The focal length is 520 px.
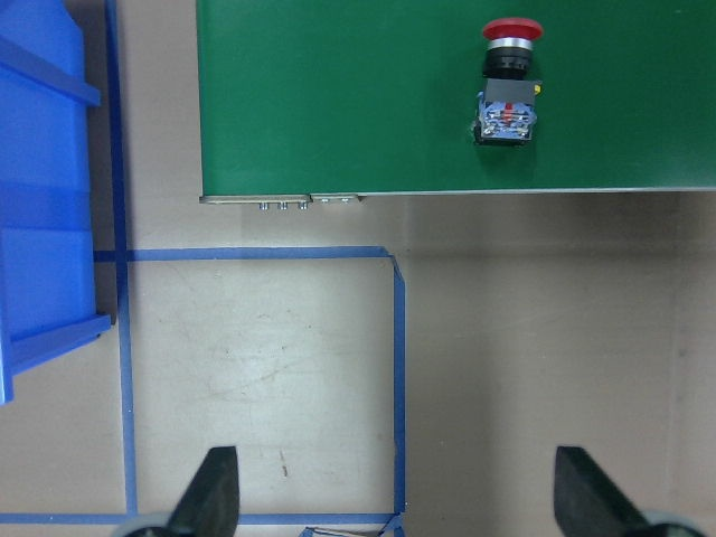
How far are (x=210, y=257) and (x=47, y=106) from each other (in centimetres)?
16.3

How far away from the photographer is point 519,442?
18.04 inches

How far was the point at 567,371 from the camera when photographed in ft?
1.486

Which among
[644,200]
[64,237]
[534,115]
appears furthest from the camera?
[644,200]

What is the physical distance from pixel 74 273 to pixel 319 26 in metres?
0.268

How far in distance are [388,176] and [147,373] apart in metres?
0.273

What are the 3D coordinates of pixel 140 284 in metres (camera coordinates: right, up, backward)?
(-0.191, -0.012, -0.449)

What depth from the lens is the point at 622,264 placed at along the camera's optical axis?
1.461 ft

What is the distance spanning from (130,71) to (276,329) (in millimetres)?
250

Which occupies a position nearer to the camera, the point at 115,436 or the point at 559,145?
the point at 559,145

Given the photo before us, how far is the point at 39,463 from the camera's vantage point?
1.514ft

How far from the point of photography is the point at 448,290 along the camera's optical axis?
17.64 inches

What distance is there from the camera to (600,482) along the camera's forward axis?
4.83 inches

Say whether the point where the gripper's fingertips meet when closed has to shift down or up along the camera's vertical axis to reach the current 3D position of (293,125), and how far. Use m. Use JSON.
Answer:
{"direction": "up", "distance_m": 0.161}

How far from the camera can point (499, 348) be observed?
0.452 meters

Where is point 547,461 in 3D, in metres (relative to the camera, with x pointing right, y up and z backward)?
(0.165, -0.169, -0.459)

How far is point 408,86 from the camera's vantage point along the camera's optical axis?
0.368 m

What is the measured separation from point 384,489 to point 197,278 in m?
0.249

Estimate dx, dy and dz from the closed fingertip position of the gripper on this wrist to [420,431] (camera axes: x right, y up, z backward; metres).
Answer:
(0.040, -0.084, -0.298)

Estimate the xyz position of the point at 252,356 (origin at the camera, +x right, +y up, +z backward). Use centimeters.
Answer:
(-9.5, -7.5, -45.3)

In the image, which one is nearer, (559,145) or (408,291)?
(559,145)

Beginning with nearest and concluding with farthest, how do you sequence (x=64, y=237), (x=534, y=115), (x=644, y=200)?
(x=534, y=115) < (x=64, y=237) < (x=644, y=200)

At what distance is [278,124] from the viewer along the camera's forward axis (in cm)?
36.9

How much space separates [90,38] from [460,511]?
1.700 feet

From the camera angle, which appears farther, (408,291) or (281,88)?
(408,291)

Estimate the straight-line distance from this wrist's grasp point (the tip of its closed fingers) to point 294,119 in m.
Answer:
0.273

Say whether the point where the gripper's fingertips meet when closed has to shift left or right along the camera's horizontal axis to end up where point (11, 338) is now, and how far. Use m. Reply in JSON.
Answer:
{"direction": "left", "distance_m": 0.238}
